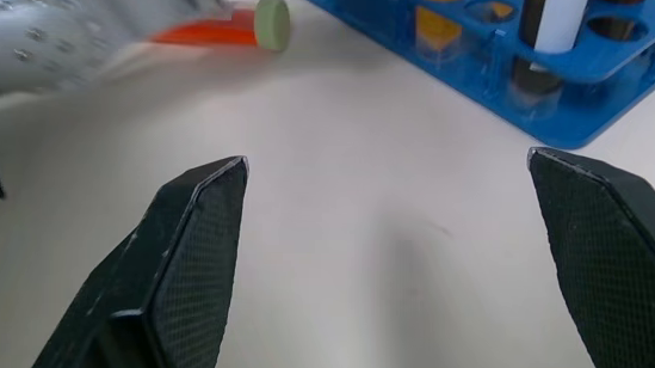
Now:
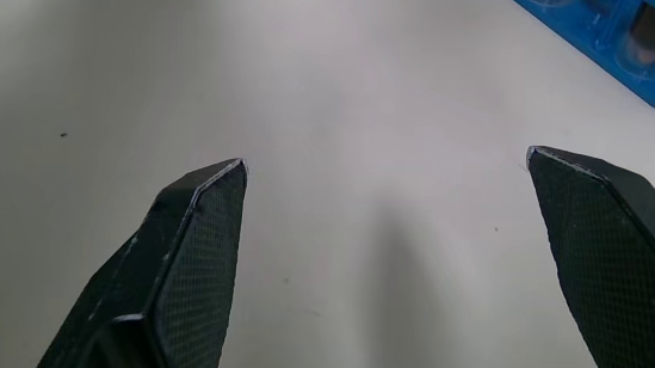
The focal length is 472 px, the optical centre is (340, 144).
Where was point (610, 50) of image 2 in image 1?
[499, 97]
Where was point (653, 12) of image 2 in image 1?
[523, 62]
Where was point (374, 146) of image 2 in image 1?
[290, 231]
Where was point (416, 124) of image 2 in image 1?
[330, 201]
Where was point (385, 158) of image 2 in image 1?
[303, 241]
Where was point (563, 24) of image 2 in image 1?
[455, 78]
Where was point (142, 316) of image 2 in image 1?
on the gripper
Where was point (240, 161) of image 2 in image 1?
on the gripper
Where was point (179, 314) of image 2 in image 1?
on the gripper
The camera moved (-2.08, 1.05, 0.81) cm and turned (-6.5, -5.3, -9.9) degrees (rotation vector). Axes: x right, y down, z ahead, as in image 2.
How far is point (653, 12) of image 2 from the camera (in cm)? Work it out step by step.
In image 1: (523, 62)
Lens distortion: small
Corrected for the turn = (523, 62) rotated by (6.5, 5.3, 9.9) degrees = (597, 40)
Shift in x = 597 - 653 = -56 px
Pixels from centre = 597 - 340 = 257 px
Depth = (focal length × move right - pixels from centre × move ahead) / shift = (472 × (-2.08) - 257 × 0.81) / (-56) = (-981.76 - 208.17) / (-56) = -1189.93 / (-56) = 21.2 cm
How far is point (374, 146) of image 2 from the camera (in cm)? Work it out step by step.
In image 1: (290, 231)
Lens distortion: small
Corrected for the turn = (290, 231) rotated by (6.5, 5.3, 9.9) degrees = (325, 170)
Shift in x = 325 - 374 = -49 px
Pixels from centre = 325 - 340 = -15 px
Depth = (focal length × move right - pixels from centre × move ahead) / shift = (472 × (-2.08) - (-15) × 0.81) / (-49) = (-981.76 - (-12.15)) / (-49) = -969.61 / (-49) = 19.8 cm
